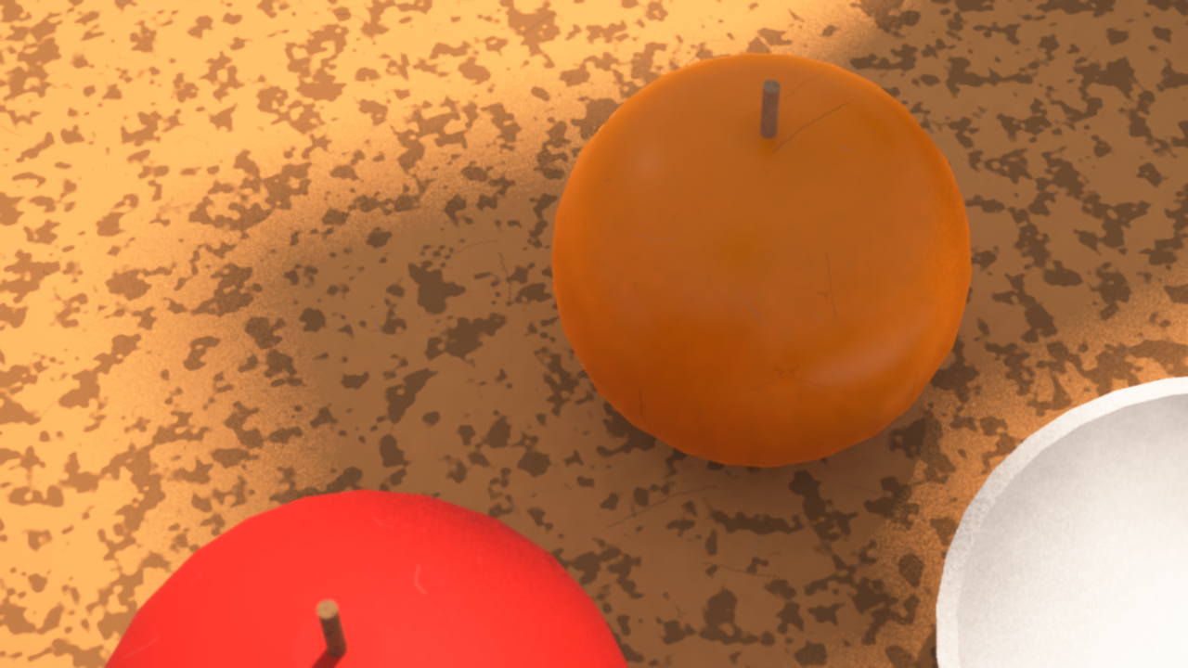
From the viewpoint of this photo, the surface at column 768, row 388 is 31.0 centimetres away.
From the viewpoint of this photo, the surface at column 980, row 555 is 31.1 centimetres away.
The surface at column 612, row 259 has a depth from the camera of 31.3 centimetres.
